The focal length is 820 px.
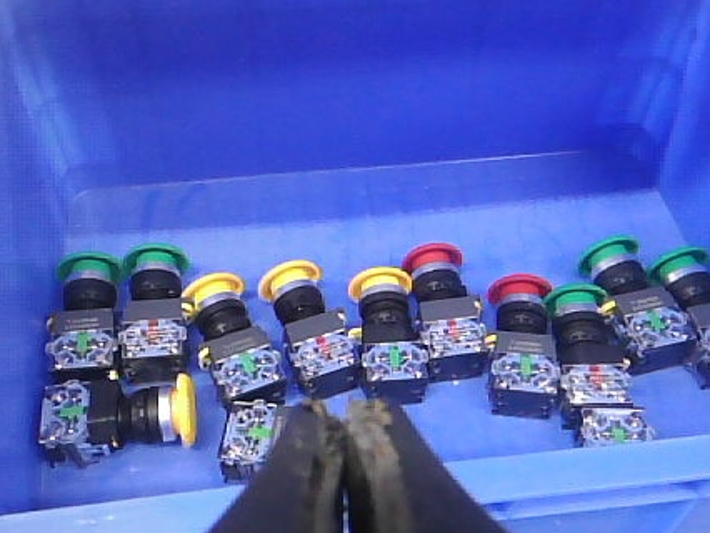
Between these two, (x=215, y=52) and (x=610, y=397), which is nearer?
(x=610, y=397)

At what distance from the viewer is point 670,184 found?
55.1cm

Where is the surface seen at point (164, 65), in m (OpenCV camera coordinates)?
(-0.111, -0.117, 0.480)

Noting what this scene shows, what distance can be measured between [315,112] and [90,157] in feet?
0.48

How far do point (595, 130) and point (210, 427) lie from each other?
33.5cm

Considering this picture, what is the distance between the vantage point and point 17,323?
16.02 inches

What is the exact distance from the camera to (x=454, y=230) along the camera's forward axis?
1.771 ft

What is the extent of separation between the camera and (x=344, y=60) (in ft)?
1.63

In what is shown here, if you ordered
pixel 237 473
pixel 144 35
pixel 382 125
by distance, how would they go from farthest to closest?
pixel 382 125 → pixel 144 35 → pixel 237 473

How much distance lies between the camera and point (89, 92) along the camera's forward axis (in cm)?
48.7

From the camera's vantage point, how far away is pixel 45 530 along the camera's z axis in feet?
0.80

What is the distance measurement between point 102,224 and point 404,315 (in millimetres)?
208

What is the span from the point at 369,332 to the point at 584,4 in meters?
0.23

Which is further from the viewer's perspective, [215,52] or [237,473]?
[215,52]

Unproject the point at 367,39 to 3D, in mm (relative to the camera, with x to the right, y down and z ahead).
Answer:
(7, -134, 487)

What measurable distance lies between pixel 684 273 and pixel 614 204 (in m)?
0.09

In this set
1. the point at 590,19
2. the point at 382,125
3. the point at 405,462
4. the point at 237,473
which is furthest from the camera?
the point at 382,125

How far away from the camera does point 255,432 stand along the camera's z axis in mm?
409

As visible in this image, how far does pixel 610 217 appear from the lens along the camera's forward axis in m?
0.55

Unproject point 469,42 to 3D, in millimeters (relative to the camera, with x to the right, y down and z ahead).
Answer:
(69, -136, 501)

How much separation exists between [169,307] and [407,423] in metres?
0.37

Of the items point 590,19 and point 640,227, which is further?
point 640,227

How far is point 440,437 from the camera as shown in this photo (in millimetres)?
443
